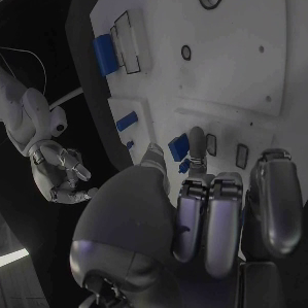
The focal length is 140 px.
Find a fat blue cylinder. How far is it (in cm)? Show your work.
Location: (105, 51)
Endpoints: (100, 35), (111, 72)
Span in pixels = sqrt((111 - 100)^2 + (72 - 35)^2) = 39 px
Actual span: about 6.1 cm
Depth = focal length * actual span / span in pixels = 140 * 6.1 / 39 = 21.9 cm
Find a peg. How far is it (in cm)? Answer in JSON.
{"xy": [177, 147], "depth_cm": 17.0}
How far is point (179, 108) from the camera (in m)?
0.178
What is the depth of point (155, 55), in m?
0.163
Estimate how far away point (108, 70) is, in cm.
22.4
